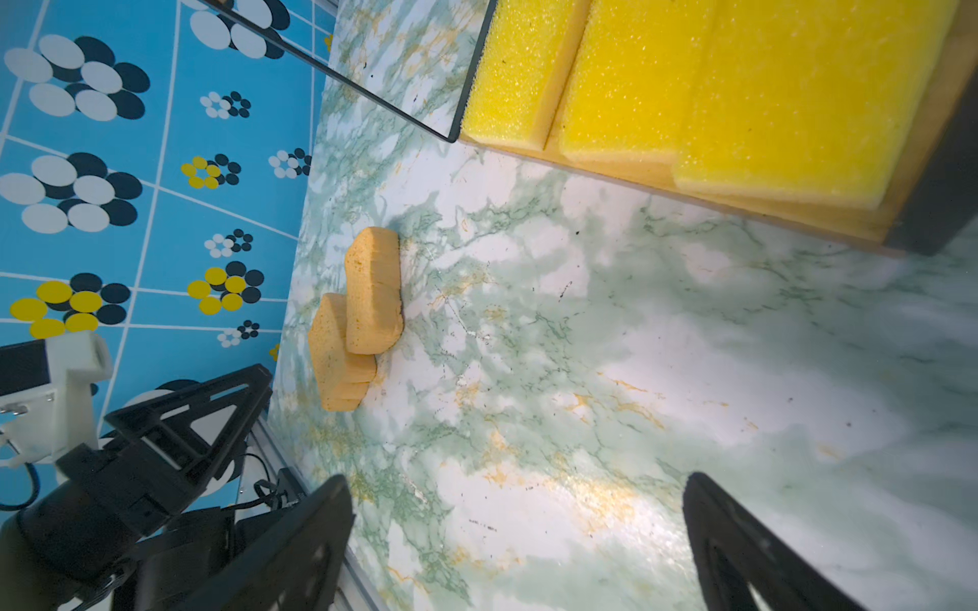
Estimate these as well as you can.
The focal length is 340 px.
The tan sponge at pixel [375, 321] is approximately 55 mm in width.
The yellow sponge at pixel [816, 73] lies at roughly 120 mm from the camera.
